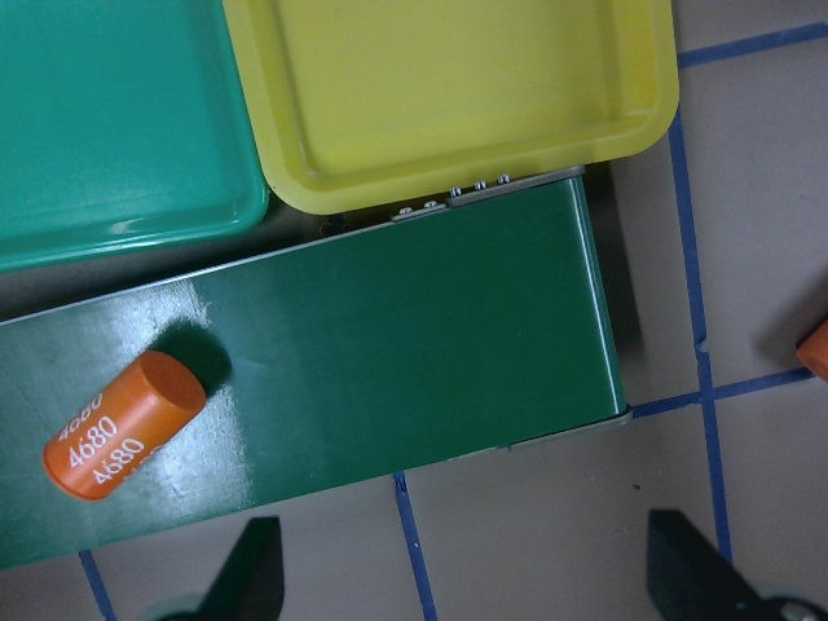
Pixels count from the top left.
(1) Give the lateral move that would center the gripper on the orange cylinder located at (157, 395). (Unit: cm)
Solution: Approximately 15.5 cm to the left.
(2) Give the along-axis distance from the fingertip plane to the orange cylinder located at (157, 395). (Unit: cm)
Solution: 17.0 cm or so.
